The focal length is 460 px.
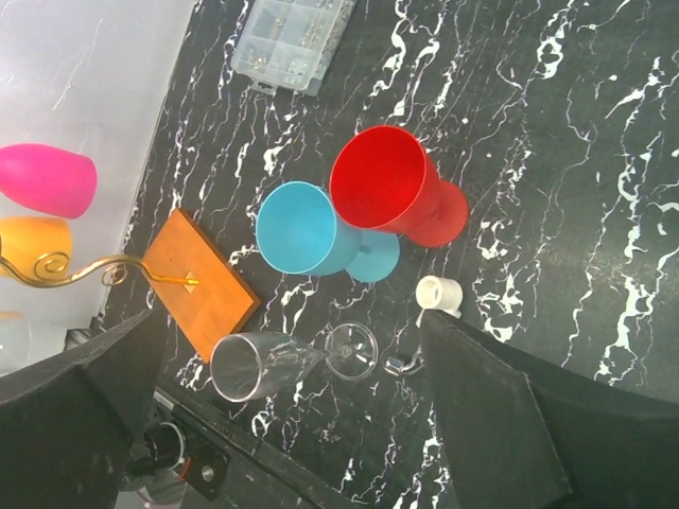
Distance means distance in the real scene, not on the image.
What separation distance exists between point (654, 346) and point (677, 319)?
0.029m

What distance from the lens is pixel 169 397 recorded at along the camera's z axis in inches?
26.61

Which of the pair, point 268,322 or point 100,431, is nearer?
point 100,431

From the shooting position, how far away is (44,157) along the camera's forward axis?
1.612 ft

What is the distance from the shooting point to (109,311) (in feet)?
2.503

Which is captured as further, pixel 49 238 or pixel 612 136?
pixel 49 238

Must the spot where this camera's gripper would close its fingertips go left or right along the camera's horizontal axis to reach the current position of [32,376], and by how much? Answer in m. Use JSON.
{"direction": "left", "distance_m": 0.044}

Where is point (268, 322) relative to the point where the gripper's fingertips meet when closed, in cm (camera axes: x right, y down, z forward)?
(-7.9, 7.0, 45.4)

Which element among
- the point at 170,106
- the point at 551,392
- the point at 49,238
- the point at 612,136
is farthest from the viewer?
the point at 170,106

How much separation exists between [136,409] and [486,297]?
419 millimetres

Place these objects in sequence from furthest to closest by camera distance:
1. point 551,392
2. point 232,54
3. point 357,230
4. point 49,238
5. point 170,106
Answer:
point 170,106
point 232,54
point 49,238
point 357,230
point 551,392

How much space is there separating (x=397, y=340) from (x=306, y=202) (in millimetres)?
194

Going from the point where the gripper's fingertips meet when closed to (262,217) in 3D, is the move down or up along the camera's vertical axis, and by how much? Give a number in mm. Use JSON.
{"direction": "up", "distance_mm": 54}

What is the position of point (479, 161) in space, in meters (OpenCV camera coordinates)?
(0.147, -0.098, 0.504)

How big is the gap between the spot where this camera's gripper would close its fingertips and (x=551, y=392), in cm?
8.5

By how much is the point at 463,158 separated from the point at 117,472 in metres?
0.475

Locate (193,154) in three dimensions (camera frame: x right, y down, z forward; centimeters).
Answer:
(-23.0, -15.7, 70.6)

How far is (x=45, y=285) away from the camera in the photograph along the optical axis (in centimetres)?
47.6

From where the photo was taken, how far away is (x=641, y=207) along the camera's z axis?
0.434 metres

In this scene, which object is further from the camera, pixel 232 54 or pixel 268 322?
pixel 232 54

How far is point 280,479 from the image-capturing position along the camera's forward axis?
1.875 feet

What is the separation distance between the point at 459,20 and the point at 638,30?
17.2cm

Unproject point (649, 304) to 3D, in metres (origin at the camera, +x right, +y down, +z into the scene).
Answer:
(0.269, 0.044, 0.422)

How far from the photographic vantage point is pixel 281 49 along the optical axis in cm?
60.1

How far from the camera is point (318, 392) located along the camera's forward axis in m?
0.558

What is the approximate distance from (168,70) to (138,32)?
0.075 meters

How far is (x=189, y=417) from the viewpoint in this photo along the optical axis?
651mm
